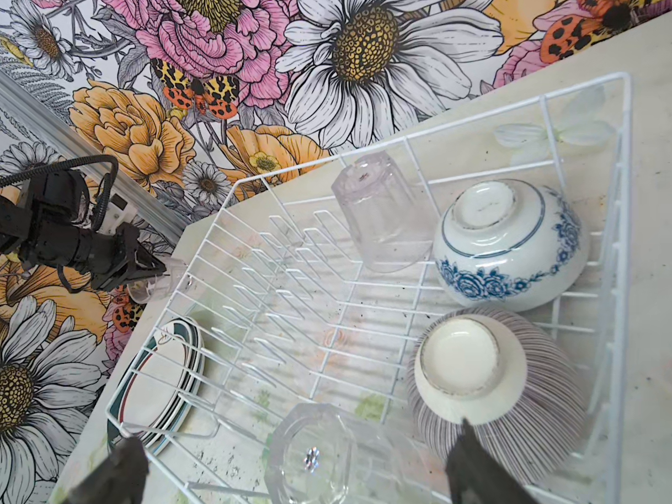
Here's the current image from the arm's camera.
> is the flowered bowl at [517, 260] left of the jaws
No.
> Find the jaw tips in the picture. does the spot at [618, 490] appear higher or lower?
Lower.
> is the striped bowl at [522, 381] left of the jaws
No.
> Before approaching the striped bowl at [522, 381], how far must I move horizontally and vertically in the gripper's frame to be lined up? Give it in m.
0.136 metres right, 0.079 metres down.
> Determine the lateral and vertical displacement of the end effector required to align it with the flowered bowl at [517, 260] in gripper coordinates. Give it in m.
0.162 metres right, 0.042 metres down.
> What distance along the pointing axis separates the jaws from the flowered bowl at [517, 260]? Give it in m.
~0.170 metres.
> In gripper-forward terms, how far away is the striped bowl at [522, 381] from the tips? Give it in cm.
~9.9 centimetres.
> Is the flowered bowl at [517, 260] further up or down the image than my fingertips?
Up.
